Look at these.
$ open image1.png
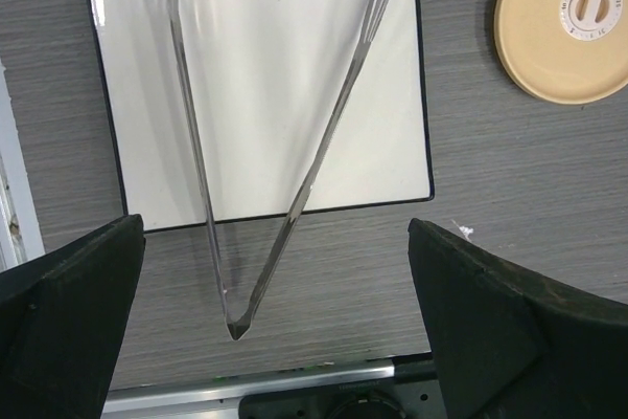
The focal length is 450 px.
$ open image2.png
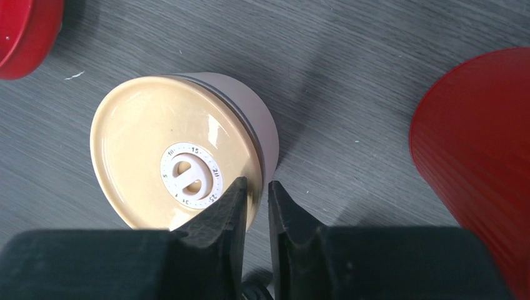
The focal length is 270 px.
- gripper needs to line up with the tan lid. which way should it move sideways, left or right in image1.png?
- right
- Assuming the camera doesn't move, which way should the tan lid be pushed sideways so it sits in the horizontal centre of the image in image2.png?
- right
